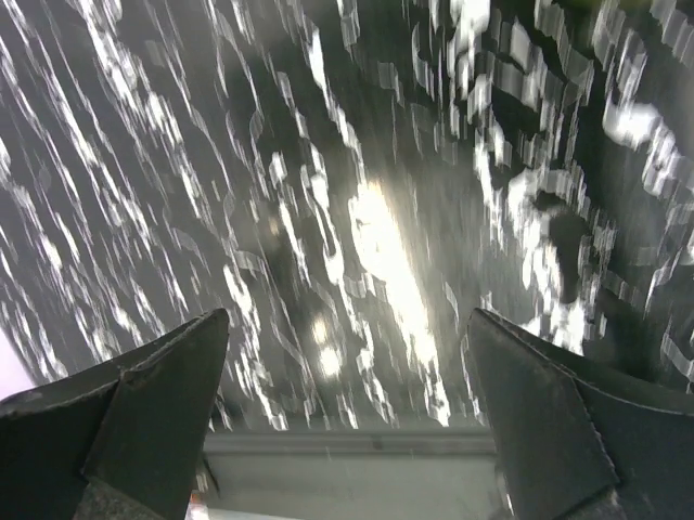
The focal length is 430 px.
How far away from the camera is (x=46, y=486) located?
6.3cm

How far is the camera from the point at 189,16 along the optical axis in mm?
386

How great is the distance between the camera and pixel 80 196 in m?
0.53

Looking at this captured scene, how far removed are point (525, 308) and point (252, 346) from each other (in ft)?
0.99

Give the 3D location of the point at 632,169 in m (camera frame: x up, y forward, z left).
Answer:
(0.067, 0.293, -0.197)

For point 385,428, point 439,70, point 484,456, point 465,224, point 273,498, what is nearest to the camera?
point 439,70

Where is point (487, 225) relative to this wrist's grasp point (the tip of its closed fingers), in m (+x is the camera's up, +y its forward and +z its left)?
(0.051, 0.197, -0.113)

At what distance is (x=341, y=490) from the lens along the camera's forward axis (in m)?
0.52

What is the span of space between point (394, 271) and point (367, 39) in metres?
0.20

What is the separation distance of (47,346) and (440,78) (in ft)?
2.35

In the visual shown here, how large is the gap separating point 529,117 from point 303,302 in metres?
0.27

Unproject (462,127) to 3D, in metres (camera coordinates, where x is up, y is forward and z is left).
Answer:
(0.107, 0.328, -0.086)

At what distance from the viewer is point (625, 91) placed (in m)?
0.28

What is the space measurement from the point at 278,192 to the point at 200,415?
0.31 meters

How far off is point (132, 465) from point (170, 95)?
42.0 cm

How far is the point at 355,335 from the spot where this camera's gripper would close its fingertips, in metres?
0.29

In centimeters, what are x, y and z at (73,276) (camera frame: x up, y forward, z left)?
(-1.7, 58.7, 38.9)

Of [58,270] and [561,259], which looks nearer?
[561,259]

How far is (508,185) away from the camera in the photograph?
0.33 m

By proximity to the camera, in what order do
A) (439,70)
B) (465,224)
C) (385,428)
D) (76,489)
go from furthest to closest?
(385,428)
(465,224)
(439,70)
(76,489)

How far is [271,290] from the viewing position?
1.497 feet

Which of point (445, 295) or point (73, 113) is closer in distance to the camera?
point (445, 295)

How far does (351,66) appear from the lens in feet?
1.13

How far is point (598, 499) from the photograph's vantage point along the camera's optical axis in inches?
2.93

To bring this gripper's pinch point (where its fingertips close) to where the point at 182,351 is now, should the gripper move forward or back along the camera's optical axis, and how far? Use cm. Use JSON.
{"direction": "back", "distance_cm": 3.8}

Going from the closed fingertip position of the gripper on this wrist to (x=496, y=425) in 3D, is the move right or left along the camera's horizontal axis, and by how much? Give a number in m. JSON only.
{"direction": "right", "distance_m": 0.044}

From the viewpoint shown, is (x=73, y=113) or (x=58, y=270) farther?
(x=58, y=270)
